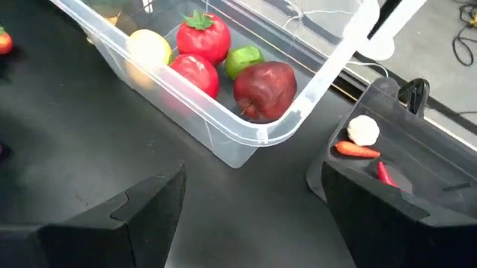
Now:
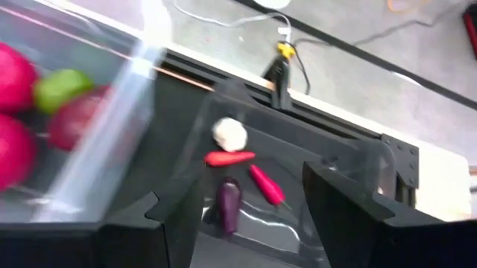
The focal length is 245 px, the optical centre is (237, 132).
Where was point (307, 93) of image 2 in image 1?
hidden
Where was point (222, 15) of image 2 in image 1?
hidden
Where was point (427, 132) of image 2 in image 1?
out of view
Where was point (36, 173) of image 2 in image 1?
hidden
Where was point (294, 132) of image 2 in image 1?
[423, 146]
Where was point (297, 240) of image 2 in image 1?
hidden
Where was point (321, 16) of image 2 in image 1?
[423, 76]
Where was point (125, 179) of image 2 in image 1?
hidden
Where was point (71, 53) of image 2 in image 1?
[244, 40]
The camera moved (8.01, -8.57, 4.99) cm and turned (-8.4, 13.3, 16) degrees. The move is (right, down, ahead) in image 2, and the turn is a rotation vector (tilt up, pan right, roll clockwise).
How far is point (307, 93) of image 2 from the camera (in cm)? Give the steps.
Same point in image 1: hidden, so can't triangulate
Depth: about 139.7 cm
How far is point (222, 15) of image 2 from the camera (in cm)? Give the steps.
Same point in image 1: hidden, so can't triangulate
Depth: about 144.3 cm
